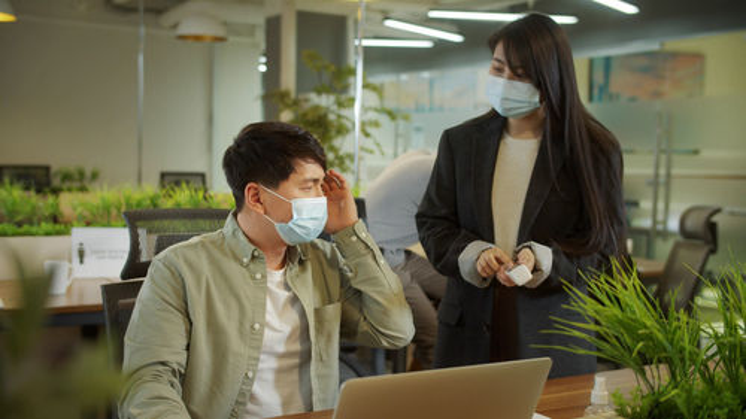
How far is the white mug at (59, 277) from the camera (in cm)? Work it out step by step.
Edges: (57, 260), (57, 295)
Actual span ≈ 12.8 cm
Span in pixels = 295 - 260 = 35 px
Focal length ≈ 840 px
Depth = focal length · actual span / span in pixels = 840 · 12.8 / 35 = 307.2 cm
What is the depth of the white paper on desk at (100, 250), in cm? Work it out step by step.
Edges: (71, 250), (129, 250)
Actual span ≈ 24.3 cm
Span in pixels = 129 - 71 = 58 px
Depth = focal length · actual span / span in pixels = 840 · 24.3 / 58 = 351.9 cm
